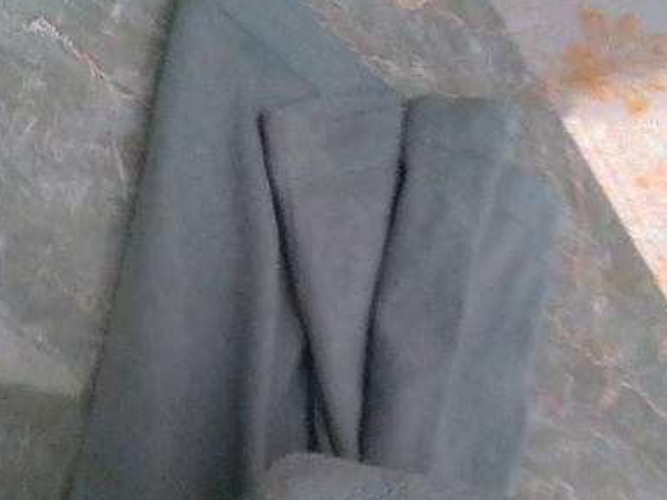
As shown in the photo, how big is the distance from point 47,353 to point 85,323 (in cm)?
1.4

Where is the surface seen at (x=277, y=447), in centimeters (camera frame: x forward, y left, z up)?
(23.0, 1.9, -6.8)

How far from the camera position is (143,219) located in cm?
20.9

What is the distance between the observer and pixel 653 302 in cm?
41.2

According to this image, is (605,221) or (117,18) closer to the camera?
(117,18)

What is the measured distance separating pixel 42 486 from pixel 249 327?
83mm

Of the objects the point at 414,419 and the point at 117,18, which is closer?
the point at 117,18

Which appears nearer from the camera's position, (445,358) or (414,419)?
(414,419)

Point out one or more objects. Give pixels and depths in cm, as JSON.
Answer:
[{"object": "t-shirt", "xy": [320, 280], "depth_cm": 25.0}]

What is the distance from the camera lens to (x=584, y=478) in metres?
0.354

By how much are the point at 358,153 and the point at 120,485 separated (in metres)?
0.150

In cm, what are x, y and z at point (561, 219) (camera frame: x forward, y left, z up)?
(35.7, -11.4, 1.5)

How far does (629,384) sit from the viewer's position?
1.276ft

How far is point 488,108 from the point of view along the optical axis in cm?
29.2

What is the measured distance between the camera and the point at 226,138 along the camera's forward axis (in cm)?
23.3

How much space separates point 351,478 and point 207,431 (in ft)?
0.394

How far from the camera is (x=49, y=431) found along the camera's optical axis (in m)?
0.184

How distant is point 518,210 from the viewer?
33.4 centimetres
